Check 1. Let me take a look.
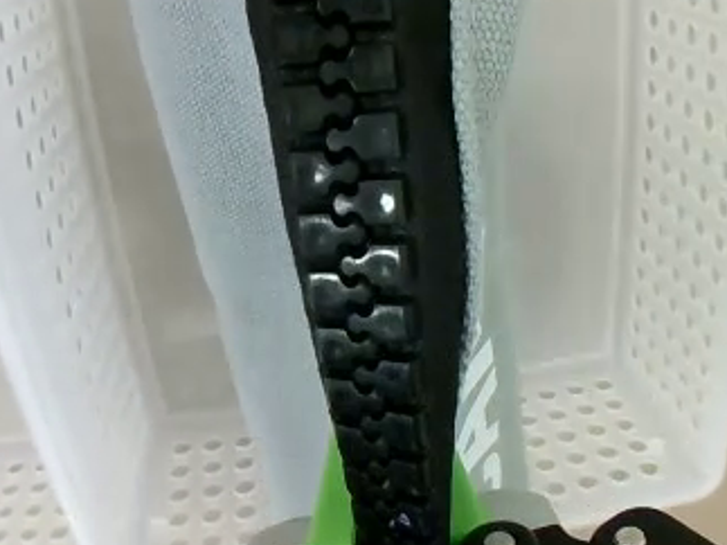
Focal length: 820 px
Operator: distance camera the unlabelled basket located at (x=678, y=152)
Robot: 251 mm.
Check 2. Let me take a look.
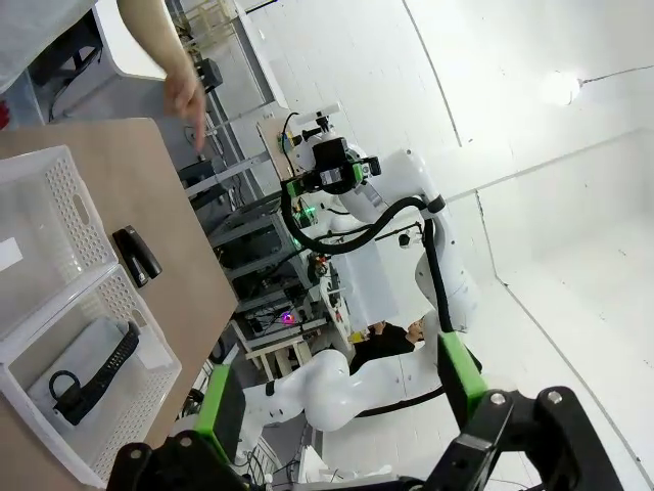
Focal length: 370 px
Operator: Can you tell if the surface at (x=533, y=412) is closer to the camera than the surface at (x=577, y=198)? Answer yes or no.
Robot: Yes.
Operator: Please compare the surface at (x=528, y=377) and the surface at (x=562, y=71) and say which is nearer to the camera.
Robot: The surface at (x=528, y=377).
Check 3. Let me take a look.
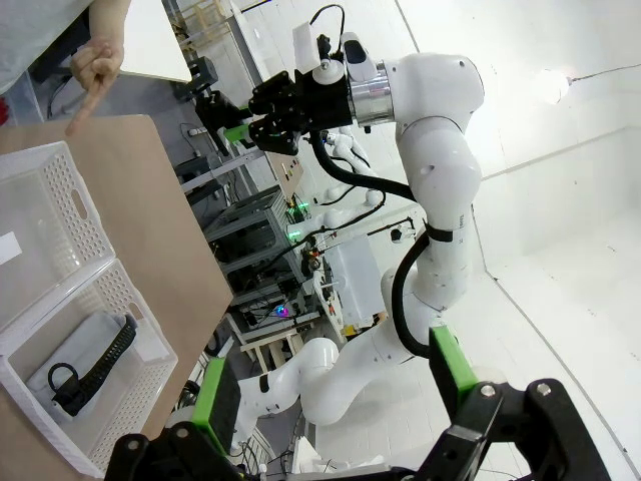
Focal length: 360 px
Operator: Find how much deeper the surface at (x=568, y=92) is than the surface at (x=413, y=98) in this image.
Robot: 3032 mm.
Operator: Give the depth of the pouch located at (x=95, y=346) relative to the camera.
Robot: 464 mm.
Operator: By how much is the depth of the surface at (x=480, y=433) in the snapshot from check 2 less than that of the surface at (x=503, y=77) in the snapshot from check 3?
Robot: 3412 mm.
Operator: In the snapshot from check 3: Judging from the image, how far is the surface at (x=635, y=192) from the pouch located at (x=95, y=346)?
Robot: 6067 mm.
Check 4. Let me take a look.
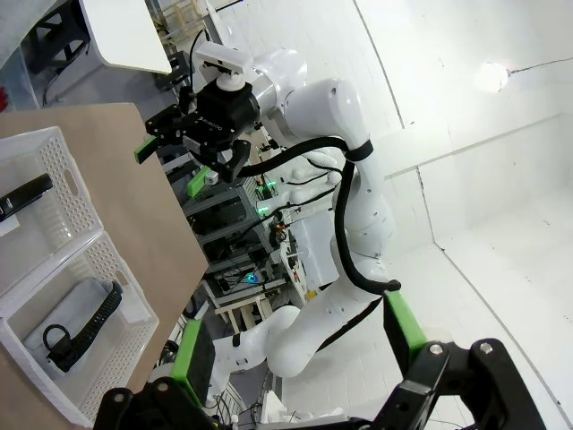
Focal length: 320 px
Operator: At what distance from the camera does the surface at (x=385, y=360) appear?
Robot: 3025 mm.
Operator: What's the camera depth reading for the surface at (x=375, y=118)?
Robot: 3871 mm.
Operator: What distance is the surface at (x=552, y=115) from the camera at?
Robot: 3529 mm.
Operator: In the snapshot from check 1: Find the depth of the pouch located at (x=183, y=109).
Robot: 147 mm.
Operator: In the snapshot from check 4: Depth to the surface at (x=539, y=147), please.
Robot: 3769 mm.
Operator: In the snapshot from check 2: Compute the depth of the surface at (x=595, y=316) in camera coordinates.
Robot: 3053 mm.
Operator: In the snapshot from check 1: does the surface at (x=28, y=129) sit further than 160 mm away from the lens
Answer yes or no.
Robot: Yes.
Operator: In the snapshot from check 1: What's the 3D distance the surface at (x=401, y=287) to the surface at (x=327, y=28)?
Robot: 31 mm.
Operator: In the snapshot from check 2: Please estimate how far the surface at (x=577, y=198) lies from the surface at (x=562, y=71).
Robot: 1640 mm.
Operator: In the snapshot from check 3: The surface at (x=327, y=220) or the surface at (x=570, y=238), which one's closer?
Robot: The surface at (x=327, y=220).
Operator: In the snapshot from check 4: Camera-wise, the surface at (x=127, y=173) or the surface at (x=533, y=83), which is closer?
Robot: The surface at (x=127, y=173).
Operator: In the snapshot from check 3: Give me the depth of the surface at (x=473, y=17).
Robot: 3234 mm.
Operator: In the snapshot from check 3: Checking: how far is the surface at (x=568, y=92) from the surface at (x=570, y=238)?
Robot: 1972 mm.
